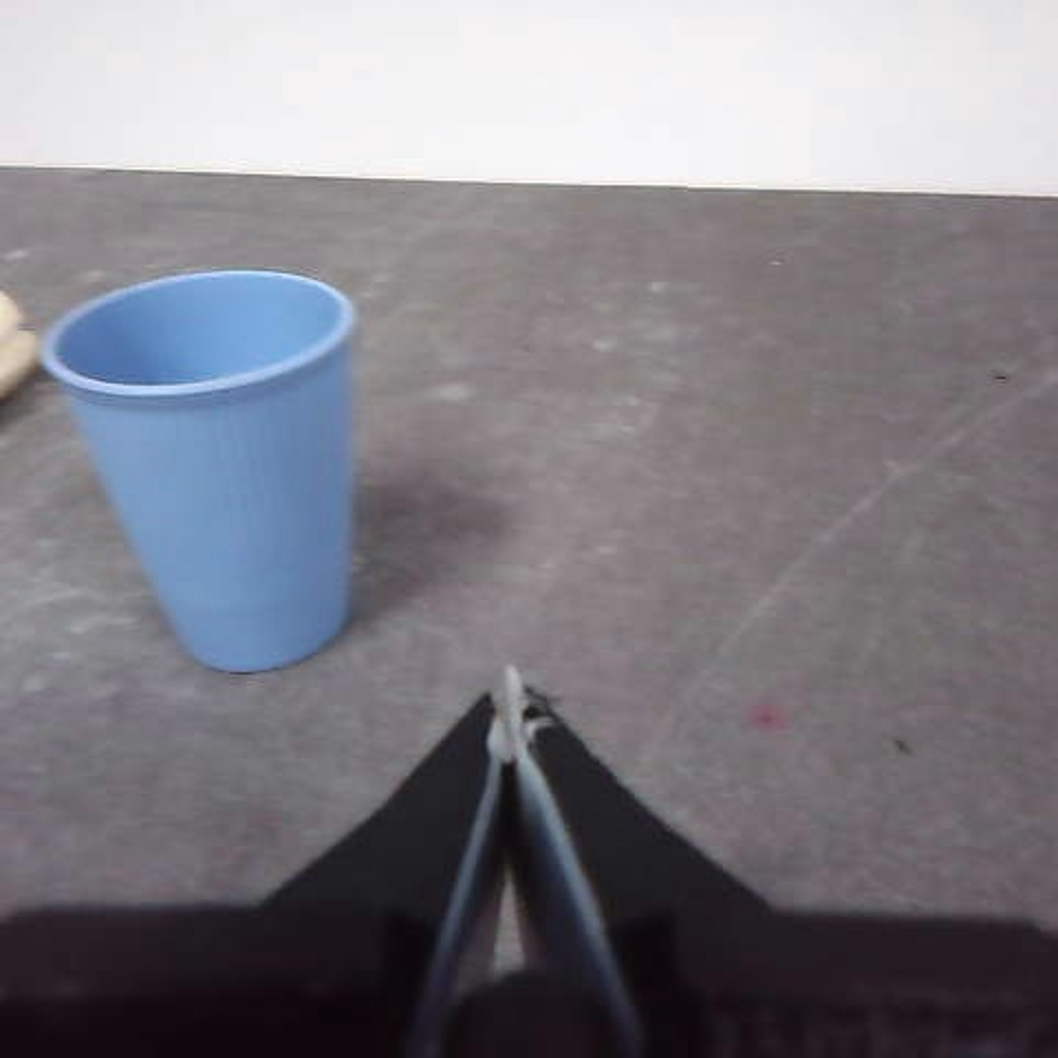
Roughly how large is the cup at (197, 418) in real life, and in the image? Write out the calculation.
Real size ≈ 11.9 cm
Edge pixels: (197, 274), (197, 660)
Apparent size = 660 − 274 = 386 px
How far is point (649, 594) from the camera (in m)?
0.341
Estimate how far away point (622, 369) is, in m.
0.485
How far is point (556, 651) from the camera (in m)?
0.319
